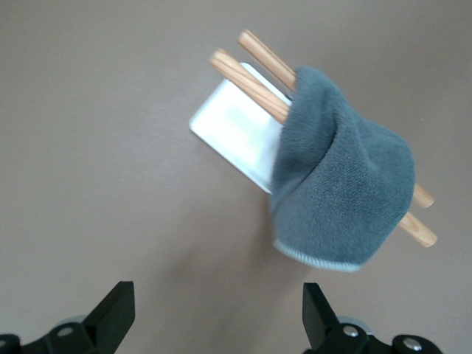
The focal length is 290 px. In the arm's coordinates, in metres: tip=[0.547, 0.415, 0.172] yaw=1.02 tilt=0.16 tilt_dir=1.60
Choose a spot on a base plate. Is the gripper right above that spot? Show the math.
Base plate: at (232, 129)
Going straight down, the gripper lands at: (209, 233)
Gap right in the picture ≈ 0.029 m
Gap up in the picture ≈ 0.123 m
Picture right, in the arm's axes = (cos(yaw), sin(yaw)) = (cos(1.02), sin(1.02)) = (0.523, 0.852)
Picture up, in the arm's axes = (-sin(yaw), cos(yaw)) = (-0.852, 0.523)
Move = gap right × picture right + gap up × picture up = 0.029 × (0.523, 0.852) + 0.123 × (-0.852, 0.523) = (-0.090, 0.089) m
Goal = tip + move = (0.547, 0.415) + (-0.090, 0.089) = (0.457, 0.504) m
Length of the move = √((-0.090)² + 0.089²) = 0.127 m
Lined up (within 0.02 m)? 0.127 ≥ 0.02, so no
